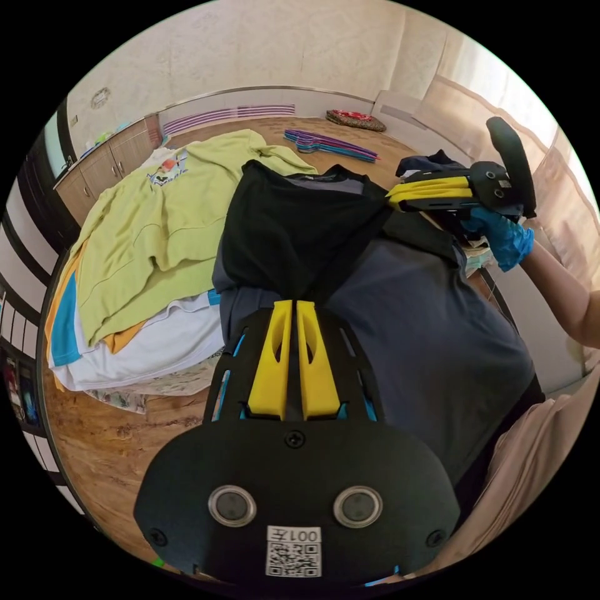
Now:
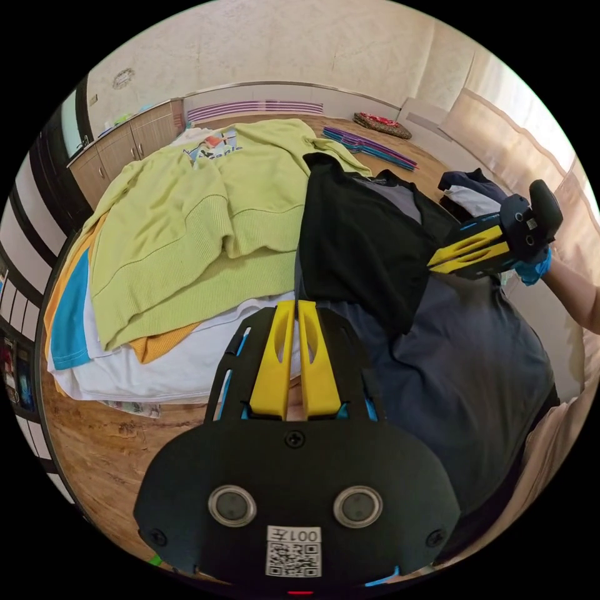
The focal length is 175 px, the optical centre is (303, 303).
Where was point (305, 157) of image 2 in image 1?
[243, 167]
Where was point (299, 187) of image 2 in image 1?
[224, 201]
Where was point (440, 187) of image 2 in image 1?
[397, 174]
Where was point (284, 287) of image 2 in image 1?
[203, 288]
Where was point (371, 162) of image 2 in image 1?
[326, 159]
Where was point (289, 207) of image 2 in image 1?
[212, 221]
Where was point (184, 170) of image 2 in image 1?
[145, 195]
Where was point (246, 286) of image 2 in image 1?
[174, 291]
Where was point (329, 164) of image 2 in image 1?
[260, 172]
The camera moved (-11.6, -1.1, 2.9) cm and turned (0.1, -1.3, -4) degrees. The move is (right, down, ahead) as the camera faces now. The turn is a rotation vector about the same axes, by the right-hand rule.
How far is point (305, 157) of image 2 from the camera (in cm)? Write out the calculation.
Same point in image 1: (243, 167)
Lens distortion: too large to triangulate
Depth ≈ 28.2 cm
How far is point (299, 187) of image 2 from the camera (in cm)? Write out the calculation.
Same point in image 1: (224, 201)
Lens distortion: too large to triangulate
Depth ≈ 23.5 cm
